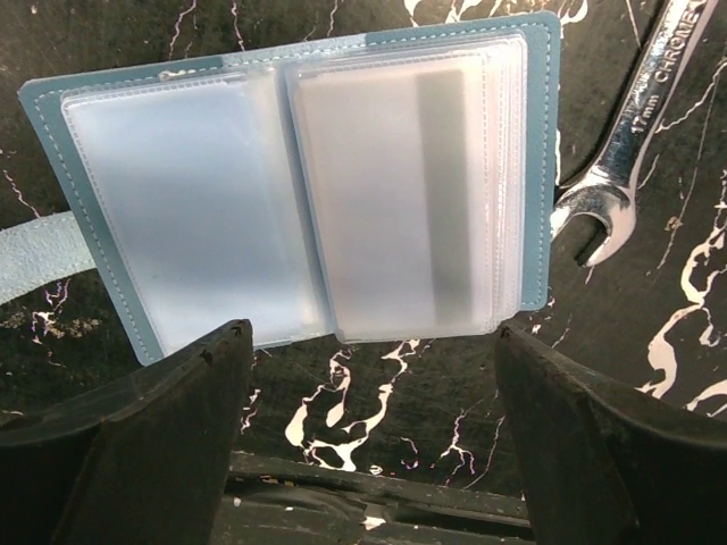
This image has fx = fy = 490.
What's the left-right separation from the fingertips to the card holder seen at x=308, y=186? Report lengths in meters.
left 0.019 m
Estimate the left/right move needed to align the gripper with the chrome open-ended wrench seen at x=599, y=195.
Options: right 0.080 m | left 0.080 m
right 0.080 m
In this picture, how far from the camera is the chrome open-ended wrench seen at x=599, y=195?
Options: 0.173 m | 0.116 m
0.173 m
